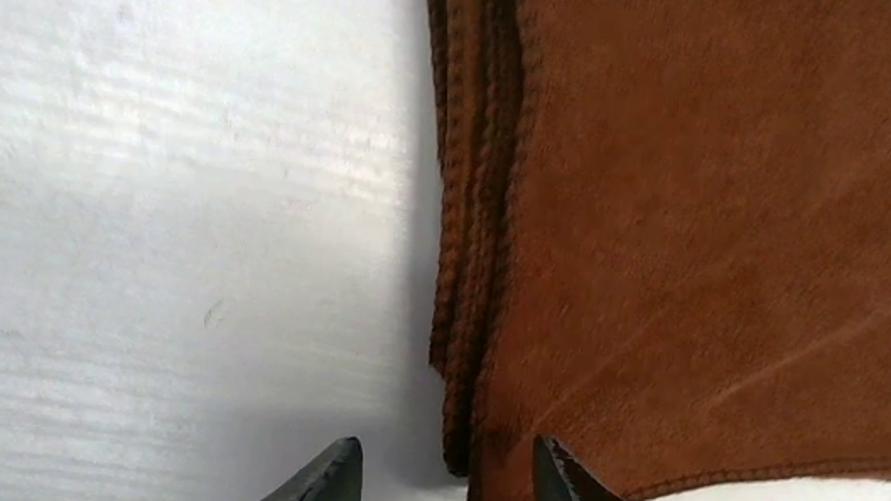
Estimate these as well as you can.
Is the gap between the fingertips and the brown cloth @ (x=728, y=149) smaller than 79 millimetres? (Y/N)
N
